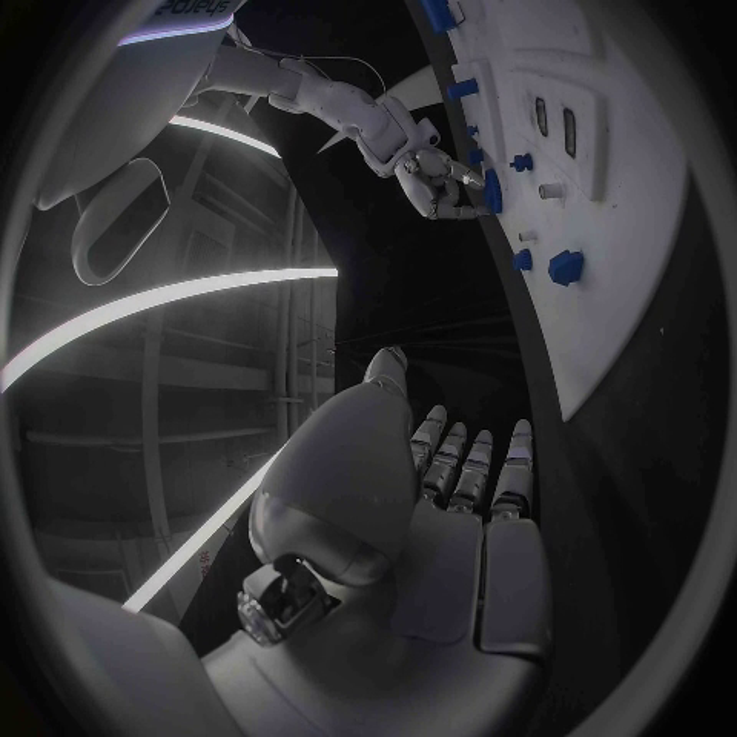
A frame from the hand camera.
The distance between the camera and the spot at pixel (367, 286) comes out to 1491mm.
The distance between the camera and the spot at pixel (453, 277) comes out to 1158mm.
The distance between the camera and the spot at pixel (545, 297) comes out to 168mm.
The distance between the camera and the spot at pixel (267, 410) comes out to 2483mm.
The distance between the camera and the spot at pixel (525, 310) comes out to 262mm.
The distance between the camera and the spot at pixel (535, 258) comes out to 176mm.
